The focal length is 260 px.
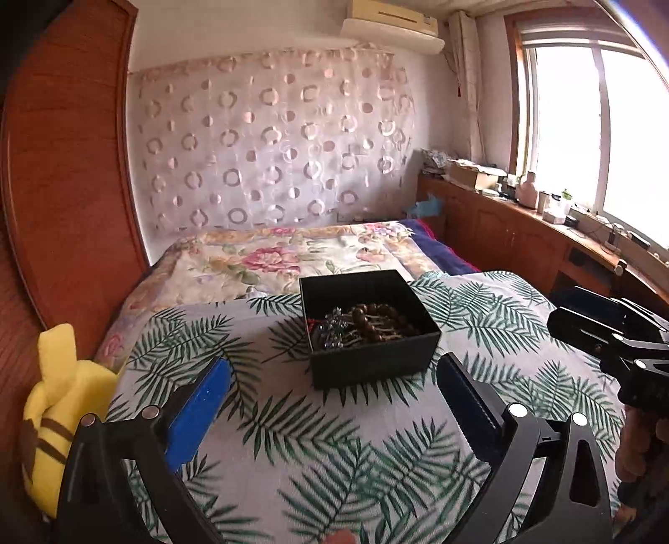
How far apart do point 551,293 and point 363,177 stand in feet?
5.428

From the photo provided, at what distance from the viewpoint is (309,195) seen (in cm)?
201.6

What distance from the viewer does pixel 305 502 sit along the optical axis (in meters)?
0.144

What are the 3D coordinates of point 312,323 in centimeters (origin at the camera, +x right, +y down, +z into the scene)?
(-2.6, 4.9, 31.9)

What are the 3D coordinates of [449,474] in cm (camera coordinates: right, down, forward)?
(9.7, 16.0, 15.6)

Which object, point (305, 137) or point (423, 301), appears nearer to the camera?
point (423, 301)

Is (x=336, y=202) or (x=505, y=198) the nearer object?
(x=505, y=198)

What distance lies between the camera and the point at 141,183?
155.7 cm

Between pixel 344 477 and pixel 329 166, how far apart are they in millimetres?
2084

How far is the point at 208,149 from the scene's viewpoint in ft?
5.294

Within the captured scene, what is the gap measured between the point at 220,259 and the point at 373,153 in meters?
1.526

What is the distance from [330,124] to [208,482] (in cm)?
213.8

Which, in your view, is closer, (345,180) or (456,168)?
(456,168)

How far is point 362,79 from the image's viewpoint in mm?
1571

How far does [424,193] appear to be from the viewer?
2074 millimetres

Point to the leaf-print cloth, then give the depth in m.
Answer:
(334, 451), 0.185 m

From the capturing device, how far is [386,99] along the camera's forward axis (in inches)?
66.59

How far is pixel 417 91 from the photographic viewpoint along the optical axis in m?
1.689
